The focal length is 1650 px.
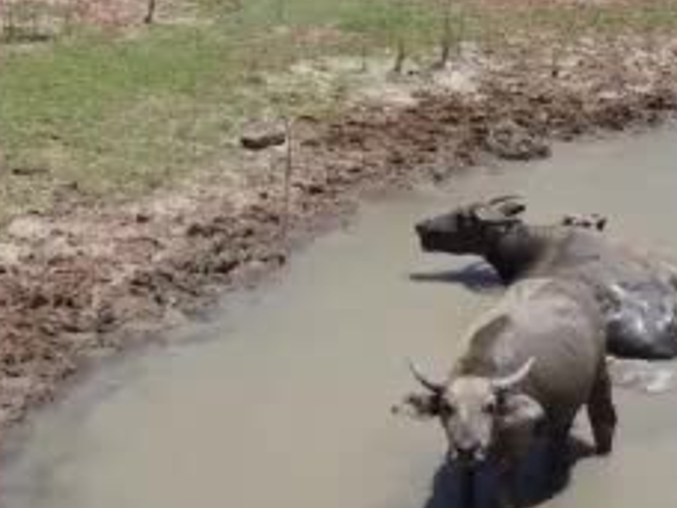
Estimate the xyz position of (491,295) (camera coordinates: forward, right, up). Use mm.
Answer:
(8493, 791, -215)

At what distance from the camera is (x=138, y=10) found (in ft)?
41.9

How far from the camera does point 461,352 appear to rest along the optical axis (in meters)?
6.55

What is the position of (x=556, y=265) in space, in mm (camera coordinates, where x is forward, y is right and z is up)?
(8147, 1084, -58)

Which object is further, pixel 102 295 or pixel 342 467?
pixel 102 295

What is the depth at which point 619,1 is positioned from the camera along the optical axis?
13566 mm

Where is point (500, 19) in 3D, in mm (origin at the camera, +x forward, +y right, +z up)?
(12908, 1265, 1827)

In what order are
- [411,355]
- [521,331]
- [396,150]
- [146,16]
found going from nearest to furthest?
1. [521,331]
2. [411,355]
3. [396,150]
4. [146,16]

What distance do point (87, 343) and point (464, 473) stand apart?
2.34 meters

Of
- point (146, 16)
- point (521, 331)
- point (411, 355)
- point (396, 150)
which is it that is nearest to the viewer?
point (521, 331)

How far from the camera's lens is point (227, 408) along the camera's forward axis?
731cm

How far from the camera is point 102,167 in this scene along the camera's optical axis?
9.74 m

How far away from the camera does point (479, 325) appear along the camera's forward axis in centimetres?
667

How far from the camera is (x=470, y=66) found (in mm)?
11905

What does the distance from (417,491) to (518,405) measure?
78cm

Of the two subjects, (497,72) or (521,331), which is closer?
(521,331)

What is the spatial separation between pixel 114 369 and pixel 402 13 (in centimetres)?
587

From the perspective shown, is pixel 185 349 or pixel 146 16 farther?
pixel 146 16

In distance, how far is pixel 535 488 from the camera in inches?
263

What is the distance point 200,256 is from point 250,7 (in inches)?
176

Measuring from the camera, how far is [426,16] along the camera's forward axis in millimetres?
12793

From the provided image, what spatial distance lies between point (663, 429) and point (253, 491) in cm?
183

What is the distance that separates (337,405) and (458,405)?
1.61 metres
